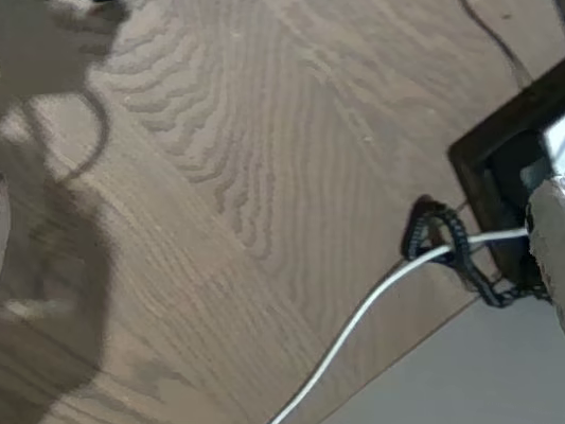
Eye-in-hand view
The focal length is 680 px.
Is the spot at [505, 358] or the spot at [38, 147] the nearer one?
the spot at [38, 147]
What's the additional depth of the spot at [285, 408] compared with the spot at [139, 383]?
11.4cm
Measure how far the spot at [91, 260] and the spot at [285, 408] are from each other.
32.6cm
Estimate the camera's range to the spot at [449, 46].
63.7cm
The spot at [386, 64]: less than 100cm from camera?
yes
